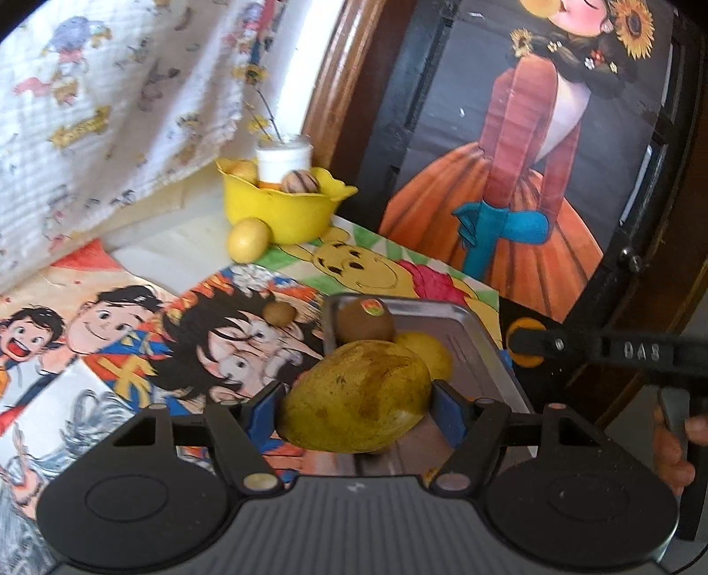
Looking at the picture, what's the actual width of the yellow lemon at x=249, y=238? Close to 6.0 cm.
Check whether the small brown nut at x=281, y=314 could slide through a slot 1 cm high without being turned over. No.
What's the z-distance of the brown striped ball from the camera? 39.2 cm.
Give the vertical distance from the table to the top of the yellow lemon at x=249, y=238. Its top is 5.1 cm up.
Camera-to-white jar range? I'd estimate 40.6 cm.
